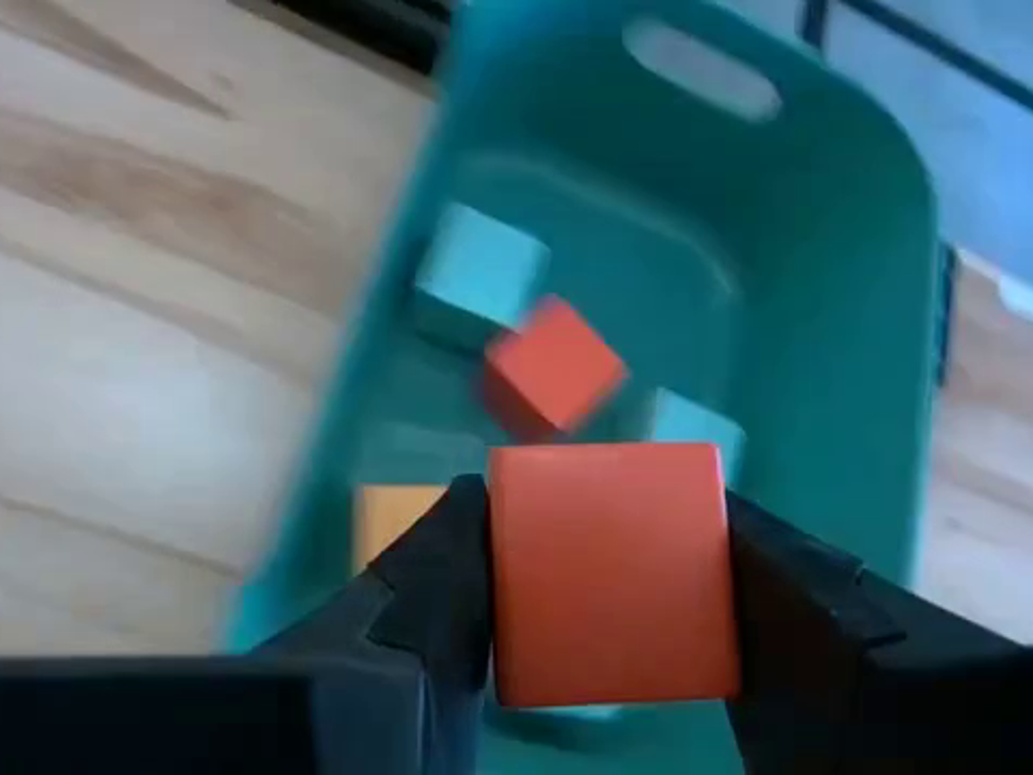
will need to grip the red cube, how wide is it
(in centimeters) Round it. 3 cm
Please tell me whether the red cube or the teal tray is farther from the camera. the teal tray
